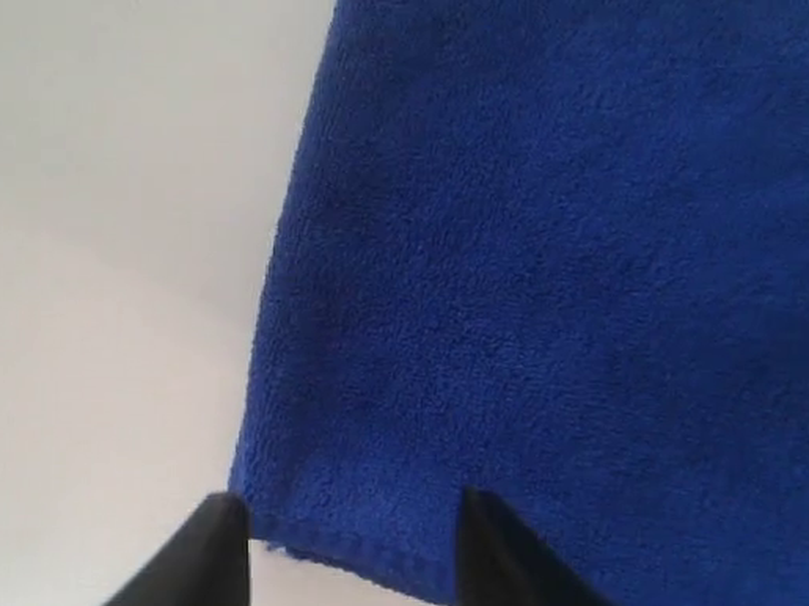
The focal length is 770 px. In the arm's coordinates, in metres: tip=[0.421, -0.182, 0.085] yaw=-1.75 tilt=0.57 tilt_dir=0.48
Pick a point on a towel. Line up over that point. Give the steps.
Towel: pixel (553, 291)
Where the gripper would land: (449, 500)
Offset right in the picture ≈ 0.028 m
Offset up in the picture ≈ 0.044 m
Picture right, in the arm's axes = (cos(yaw), sin(yaw)) = (cos(-1.75), sin(-1.75)) = (-0.178, -0.984)
Picture up, in the arm's axes = (-sin(yaw), cos(yaw)) = (0.984, -0.178)
Move = offset right × picture right + offset up × picture up = 0.028 × (-0.178, -0.984) + 0.044 × (0.984, -0.178) = (0.038, -0.035) m
Target = tip + move = (0.421, -0.182) + (0.038, -0.035) = (0.459, -0.217) m
Length of the move = √(0.038² + (-0.035)²) = 0.052 m
Lined up before moving (within 0.02 m)? 0.052 ≥ 0.02, so no
